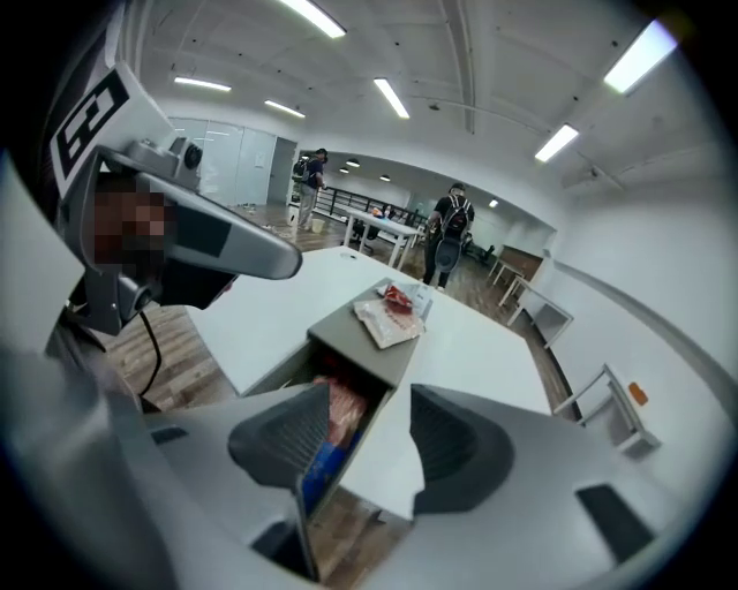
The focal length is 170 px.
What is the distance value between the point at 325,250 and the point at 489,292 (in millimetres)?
4256

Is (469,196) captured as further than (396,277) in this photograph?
Yes

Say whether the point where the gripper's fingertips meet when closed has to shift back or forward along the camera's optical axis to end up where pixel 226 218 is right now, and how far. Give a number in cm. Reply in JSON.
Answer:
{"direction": "back", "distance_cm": 4.0}

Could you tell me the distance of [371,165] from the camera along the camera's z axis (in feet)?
14.771

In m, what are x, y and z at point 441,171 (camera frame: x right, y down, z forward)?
(1.640, -2.978, 3.364)

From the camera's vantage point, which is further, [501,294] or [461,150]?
[501,294]

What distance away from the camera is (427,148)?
127.15 inches

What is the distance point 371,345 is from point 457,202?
245.1cm

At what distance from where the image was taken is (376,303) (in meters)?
0.254

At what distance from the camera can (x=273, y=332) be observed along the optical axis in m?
0.249

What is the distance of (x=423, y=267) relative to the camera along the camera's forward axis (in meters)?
3.372

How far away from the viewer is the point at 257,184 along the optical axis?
13.391 ft

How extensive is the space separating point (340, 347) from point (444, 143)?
16.029ft

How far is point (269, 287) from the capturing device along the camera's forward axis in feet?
1.105

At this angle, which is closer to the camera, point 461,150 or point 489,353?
point 489,353

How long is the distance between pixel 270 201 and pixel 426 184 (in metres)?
4.801

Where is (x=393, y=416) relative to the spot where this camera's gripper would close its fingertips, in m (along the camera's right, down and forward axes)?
(0.037, 0.097, 0.090)

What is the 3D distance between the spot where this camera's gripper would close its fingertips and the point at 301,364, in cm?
12.1

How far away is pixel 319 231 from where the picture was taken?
11.586 ft

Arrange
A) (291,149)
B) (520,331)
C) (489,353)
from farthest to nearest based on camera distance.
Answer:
(291,149)
(520,331)
(489,353)

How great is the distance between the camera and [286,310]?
29.9cm

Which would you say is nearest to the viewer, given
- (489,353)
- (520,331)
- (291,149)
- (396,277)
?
(489,353)

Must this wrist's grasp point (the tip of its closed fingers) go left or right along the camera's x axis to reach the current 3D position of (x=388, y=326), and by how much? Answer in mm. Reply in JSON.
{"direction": "right", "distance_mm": 29}

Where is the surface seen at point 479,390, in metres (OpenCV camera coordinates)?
(0.196, 0.165, 0.265)

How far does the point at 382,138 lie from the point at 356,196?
1818 millimetres

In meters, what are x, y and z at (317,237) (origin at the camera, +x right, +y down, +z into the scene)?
(-1.011, -1.165, 3.156)

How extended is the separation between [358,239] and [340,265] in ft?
9.642
